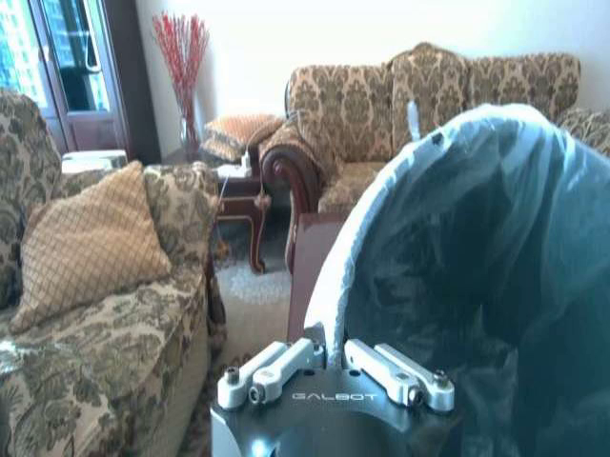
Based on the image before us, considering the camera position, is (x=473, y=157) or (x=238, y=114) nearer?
(x=473, y=157)

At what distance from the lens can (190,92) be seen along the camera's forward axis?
91.13 inches

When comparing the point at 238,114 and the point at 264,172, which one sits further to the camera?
the point at 238,114

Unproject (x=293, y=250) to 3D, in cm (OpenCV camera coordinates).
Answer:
(-8.9, 8.4, 178.0)

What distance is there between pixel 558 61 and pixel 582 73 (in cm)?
48.4

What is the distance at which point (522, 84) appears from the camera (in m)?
2.07

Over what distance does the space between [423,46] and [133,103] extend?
2152mm

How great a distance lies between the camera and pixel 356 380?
0.443ft

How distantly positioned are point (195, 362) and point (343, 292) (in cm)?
113.8

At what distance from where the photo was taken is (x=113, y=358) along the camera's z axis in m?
0.79

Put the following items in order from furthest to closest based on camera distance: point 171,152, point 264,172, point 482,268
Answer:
point 171,152 → point 264,172 → point 482,268

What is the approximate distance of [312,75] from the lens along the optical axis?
2151 millimetres

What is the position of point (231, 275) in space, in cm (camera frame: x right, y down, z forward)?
(-49.5, 21.3, 197.2)

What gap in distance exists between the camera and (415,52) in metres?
2.22

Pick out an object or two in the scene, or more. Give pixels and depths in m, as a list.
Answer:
- bagged bin [477, 258]: 0.243 m

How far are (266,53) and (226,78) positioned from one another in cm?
35.3

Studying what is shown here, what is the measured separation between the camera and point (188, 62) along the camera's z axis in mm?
2297

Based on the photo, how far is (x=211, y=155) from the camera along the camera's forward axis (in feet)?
7.30
